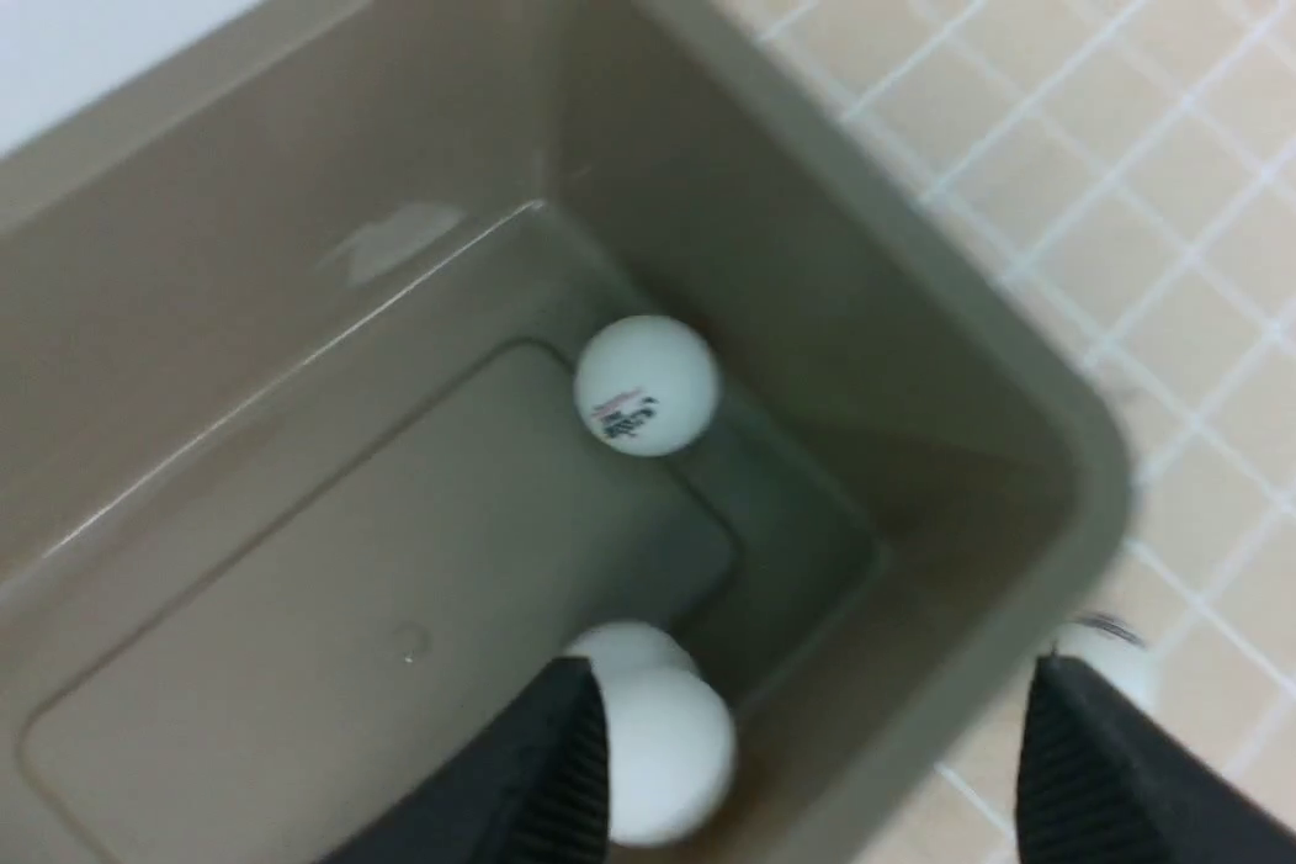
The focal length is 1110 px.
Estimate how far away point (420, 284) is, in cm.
34.7
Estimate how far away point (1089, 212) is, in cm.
40.5
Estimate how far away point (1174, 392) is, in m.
0.390
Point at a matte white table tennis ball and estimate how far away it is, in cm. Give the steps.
Location: (621, 645)
Edges: (571, 655), (679, 645)
Size in pixels = √((679 − 571)² + (655 − 645)²) = 108 px
True size ≈ 3.0 cm
Distance = focal length × true size ÷ size in pixels = 1110 × 3.0 ÷ 108 = 30.8 cm
